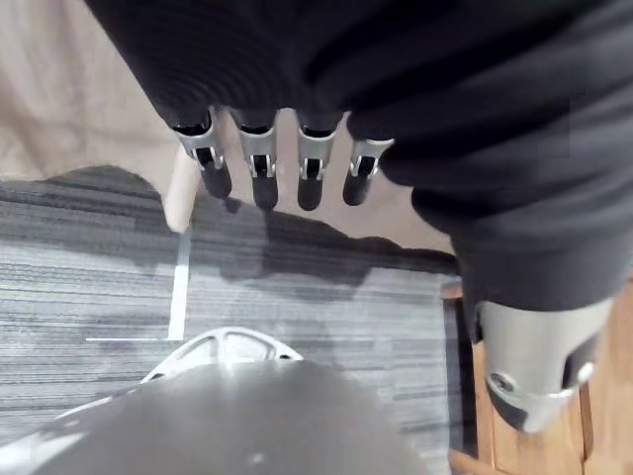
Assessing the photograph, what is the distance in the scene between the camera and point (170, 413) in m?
0.13

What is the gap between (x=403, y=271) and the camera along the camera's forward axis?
2.463ft

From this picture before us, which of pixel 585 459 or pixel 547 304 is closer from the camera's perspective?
pixel 547 304

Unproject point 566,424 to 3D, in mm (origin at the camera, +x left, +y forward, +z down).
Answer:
(-440, 541, 323)

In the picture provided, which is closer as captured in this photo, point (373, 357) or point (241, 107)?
point (241, 107)

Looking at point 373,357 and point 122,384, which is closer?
point 122,384

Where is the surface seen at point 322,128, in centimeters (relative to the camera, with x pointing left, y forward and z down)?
(0.1, 13.0, -5.1)

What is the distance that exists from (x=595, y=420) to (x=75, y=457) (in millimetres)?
706

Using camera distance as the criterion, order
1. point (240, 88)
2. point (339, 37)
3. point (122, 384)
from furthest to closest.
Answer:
point (122, 384) → point (240, 88) → point (339, 37)

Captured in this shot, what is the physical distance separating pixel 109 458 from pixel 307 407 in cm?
7.3

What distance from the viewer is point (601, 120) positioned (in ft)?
0.14

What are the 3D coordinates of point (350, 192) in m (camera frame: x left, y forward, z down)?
(-0.014, 0.164, -0.030)

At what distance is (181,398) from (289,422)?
0.06 m

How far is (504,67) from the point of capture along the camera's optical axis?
0.04 meters

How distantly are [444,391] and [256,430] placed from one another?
74.3 centimetres

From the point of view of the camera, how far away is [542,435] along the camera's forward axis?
58.7 centimetres

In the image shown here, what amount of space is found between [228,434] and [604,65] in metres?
0.14

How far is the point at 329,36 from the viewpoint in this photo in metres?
0.05

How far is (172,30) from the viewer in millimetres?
59

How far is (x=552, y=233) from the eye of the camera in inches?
2.09

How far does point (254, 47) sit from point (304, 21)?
0.01 m

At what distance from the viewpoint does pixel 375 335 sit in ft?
2.30

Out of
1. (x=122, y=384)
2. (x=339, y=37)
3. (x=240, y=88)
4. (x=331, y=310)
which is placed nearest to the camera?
(x=339, y=37)
